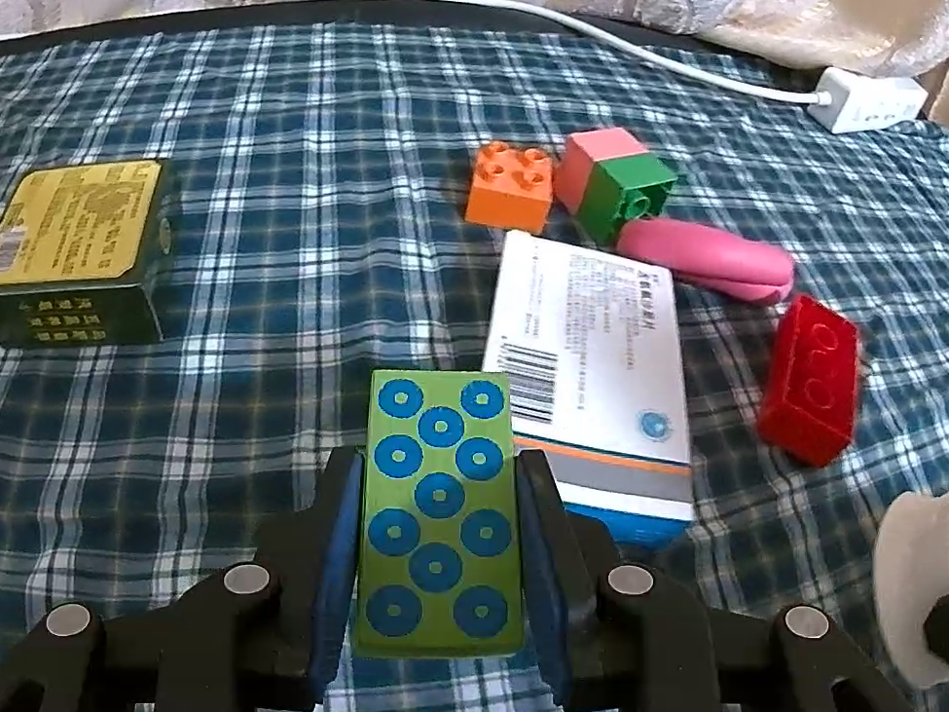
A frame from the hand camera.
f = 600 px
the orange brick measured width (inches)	1.3
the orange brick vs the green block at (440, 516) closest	green block
